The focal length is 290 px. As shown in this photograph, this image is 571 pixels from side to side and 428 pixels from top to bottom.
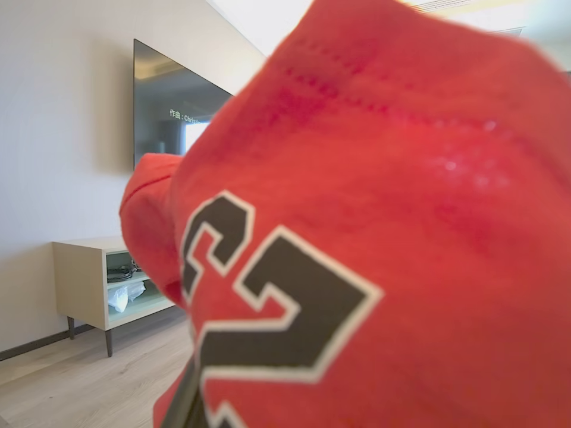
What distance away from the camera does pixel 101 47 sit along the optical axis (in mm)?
1400

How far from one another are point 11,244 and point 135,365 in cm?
72.7

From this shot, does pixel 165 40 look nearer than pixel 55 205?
No

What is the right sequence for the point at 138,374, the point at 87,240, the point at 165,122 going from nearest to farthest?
the point at 138,374 < the point at 87,240 < the point at 165,122

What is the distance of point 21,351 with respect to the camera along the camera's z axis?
117.2cm

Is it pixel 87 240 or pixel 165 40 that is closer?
pixel 87 240

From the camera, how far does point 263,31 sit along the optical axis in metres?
2.540

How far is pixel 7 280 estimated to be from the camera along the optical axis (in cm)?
110.8

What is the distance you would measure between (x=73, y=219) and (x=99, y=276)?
386mm

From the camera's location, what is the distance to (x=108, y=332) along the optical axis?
1194 mm

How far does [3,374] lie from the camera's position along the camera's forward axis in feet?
3.422

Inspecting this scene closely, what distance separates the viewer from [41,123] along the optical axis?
118.3 centimetres

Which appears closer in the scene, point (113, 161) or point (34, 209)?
point (34, 209)

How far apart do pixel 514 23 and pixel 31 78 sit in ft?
10.911

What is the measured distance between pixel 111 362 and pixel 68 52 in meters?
1.423

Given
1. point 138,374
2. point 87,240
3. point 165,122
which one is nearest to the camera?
point 138,374

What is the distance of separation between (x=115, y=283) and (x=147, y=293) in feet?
1.012

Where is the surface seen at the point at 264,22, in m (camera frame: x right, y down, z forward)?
(-0.172, -1.618, 2.435)

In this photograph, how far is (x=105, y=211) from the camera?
1456 millimetres

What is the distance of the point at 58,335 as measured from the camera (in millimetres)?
1297

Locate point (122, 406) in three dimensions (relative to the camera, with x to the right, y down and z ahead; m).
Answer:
(-0.555, 0.658, 0.946)

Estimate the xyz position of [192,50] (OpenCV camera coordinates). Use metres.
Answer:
(-0.644, -1.139, 1.970)

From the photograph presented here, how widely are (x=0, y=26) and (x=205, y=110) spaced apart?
1.137m
